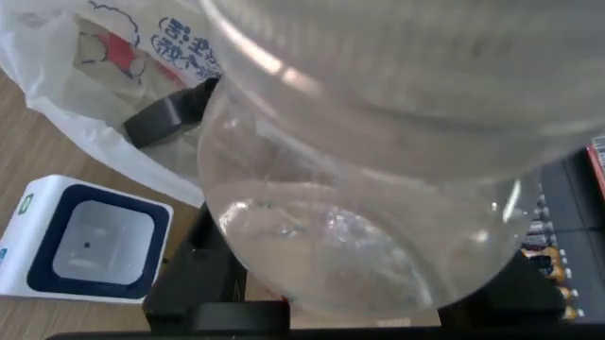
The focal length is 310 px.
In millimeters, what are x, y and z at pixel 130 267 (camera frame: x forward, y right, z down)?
(300, -168, 98)

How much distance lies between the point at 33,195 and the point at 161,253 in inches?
4.84

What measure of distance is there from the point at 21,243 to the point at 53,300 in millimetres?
61

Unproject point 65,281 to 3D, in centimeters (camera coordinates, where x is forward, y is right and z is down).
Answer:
(26.1, -20.2, 9.7)

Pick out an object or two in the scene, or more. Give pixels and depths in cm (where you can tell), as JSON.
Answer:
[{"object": "bottle", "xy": [378, 170]}, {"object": "scanner", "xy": [84, 241], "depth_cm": 27.5}]

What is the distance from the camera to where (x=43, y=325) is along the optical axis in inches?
10.43

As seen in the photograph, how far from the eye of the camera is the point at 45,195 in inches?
10.33

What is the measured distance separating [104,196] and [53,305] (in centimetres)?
10.1

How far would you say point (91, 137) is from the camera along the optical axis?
11.22 inches

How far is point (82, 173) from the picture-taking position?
32.2 cm

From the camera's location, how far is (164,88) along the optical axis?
1.394 feet

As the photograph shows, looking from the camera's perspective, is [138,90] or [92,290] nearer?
[92,290]

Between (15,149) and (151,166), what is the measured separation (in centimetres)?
11.4

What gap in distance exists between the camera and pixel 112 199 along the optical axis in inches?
11.81

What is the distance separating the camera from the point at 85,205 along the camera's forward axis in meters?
0.280

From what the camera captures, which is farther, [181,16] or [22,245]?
[181,16]

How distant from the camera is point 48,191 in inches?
10.37
